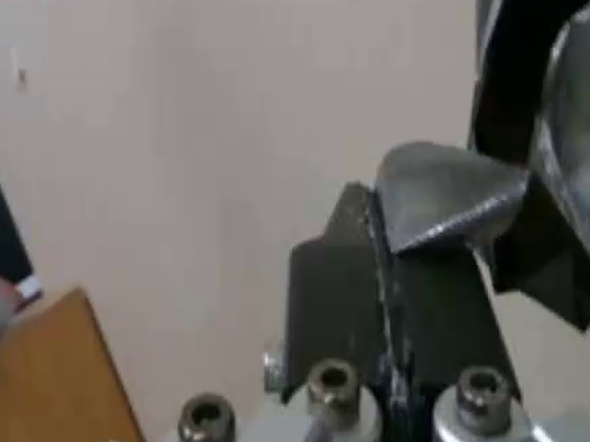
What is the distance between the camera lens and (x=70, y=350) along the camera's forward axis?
4.679 ft

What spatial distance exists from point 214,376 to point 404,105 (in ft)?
1.970

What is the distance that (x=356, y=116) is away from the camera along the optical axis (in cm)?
58.9

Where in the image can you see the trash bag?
[447, 195]

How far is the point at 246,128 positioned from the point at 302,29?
15.4 centimetres

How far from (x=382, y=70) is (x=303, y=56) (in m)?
0.099

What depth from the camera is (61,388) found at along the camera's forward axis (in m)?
1.416

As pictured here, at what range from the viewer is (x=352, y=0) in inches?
21.35

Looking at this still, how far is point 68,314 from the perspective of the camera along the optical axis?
1423mm

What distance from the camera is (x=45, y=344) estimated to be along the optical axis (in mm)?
1405

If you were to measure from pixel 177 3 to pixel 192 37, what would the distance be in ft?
0.109

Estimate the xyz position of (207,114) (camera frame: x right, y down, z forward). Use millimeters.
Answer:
(-103, -95, 787)

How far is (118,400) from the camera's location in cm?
146.6

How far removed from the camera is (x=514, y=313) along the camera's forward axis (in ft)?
1.731

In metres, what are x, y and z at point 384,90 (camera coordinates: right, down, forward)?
(0.076, -0.083, 0.553)
